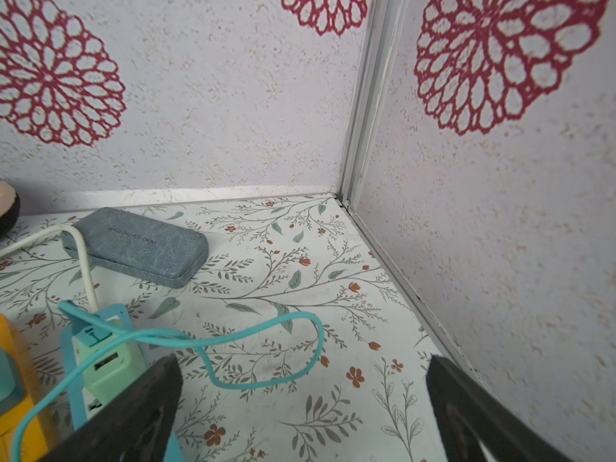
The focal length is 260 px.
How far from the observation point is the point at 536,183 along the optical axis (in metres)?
0.243

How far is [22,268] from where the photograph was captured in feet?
0.983

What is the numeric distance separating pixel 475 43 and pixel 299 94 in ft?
0.845

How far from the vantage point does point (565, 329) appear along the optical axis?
23.3cm

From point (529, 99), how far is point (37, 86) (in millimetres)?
578

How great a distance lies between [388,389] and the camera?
0.247 metres

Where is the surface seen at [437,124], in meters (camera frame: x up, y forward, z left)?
(0.132, 0.343, -0.172)

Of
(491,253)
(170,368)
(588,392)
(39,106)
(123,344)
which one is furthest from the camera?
(39,106)

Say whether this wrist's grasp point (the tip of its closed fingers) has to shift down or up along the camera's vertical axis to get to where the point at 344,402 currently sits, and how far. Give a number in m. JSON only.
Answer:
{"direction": "down", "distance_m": 0.094}

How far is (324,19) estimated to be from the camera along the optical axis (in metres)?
0.392

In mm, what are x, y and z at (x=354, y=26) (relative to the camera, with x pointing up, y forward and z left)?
(306, 410, -74)

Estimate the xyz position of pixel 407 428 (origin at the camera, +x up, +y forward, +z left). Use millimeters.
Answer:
(-157, 224, -85)

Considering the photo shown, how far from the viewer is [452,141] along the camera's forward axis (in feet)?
1.061

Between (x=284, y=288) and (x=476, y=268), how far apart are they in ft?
0.759

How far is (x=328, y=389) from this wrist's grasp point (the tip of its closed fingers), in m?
0.169

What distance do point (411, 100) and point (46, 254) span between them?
1.737 ft

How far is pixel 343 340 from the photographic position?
27.9cm

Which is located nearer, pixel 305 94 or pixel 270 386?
pixel 270 386

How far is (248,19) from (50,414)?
464 mm

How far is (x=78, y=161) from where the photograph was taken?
397 millimetres

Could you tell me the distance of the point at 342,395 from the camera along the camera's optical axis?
0.781 ft

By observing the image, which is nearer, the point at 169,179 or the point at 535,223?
the point at 535,223

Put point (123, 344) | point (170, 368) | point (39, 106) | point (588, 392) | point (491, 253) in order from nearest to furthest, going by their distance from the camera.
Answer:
point (170, 368), point (123, 344), point (588, 392), point (491, 253), point (39, 106)

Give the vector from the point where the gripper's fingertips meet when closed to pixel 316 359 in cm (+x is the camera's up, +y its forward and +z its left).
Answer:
(-6.9, 16.2, -0.9)

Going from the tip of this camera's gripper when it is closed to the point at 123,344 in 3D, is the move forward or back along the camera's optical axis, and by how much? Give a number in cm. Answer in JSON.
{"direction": "forward", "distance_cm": 7.3}

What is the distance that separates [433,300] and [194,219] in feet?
1.247

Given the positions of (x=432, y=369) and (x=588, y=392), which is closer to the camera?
(x=432, y=369)
